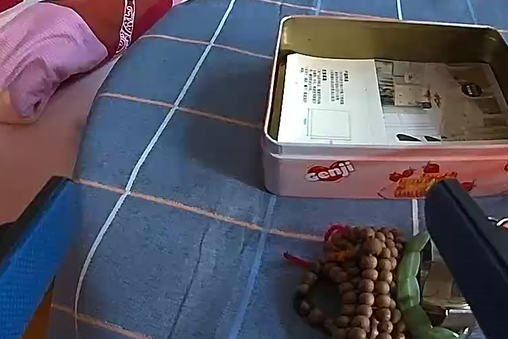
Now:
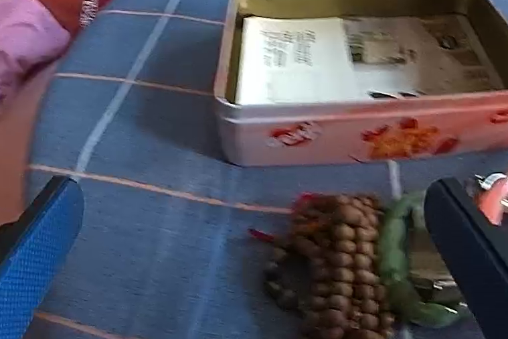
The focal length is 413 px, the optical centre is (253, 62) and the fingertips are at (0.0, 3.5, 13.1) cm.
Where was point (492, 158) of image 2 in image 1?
[504, 202]
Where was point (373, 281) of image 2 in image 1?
[391, 305]
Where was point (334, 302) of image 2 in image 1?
[357, 321]
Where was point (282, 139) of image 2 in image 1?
[319, 174]
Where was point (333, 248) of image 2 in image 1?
[359, 275]
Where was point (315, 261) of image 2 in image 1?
[343, 285]
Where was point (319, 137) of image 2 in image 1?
[352, 175]
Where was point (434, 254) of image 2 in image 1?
[446, 283]
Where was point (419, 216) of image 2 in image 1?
[434, 251]
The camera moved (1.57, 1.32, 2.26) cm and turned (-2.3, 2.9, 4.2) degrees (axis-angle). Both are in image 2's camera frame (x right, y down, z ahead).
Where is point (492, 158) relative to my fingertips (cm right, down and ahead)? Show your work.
Same point in image 1: (504, 202)
Lens distortion: too large to triangulate
Estimated depth ≈ 21.6 cm
Right of the camera ≈ 14.6 cm
Down from the camera ≈ 5.9 cm
Offset = (right, down, depth) - fingertips = (14.6, 5.9, 21.6) - (0.0, 3.5, 13.1) = (14.6, 2.4, 8.5) cm
Between the fingers? no
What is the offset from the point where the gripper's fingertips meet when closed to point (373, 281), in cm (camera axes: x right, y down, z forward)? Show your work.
Same point in image 1: (391, 305)
Lens distortion: too large to triangulate
Estimated depth ≈ 14.8 cm
Right of the camera ≈ 5.0 cm
Down from the camera ≈ 9.0 cm
Offset = (right, down, depth) - fingertips = (5.0, 9.0, 14.8) - (0.0, 3.5, 13.1) = (5.0, 5.5, 1.7) cm
Between the fingers? no
